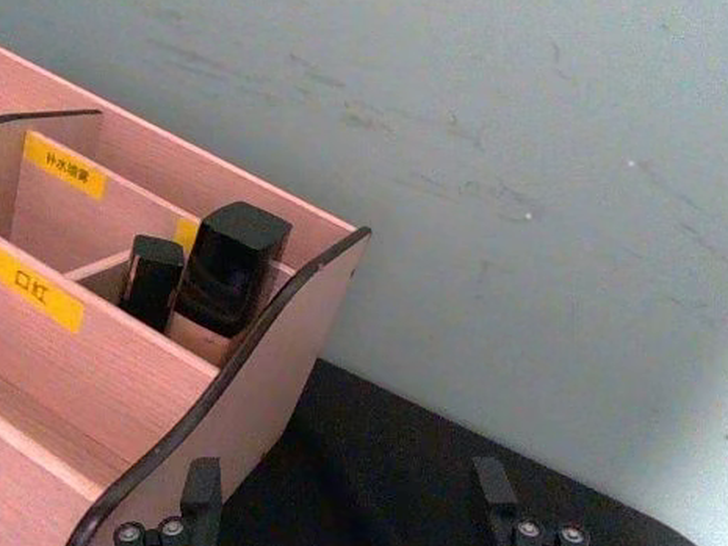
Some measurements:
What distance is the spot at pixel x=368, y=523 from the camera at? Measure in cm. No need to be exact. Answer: 32 cm
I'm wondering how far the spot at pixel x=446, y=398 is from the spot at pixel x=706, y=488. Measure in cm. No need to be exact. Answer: 18 cm
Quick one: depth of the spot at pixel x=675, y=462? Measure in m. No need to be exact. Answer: 0.43 m
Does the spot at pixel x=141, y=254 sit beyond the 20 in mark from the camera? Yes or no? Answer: no
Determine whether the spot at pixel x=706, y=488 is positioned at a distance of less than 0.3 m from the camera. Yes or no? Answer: no
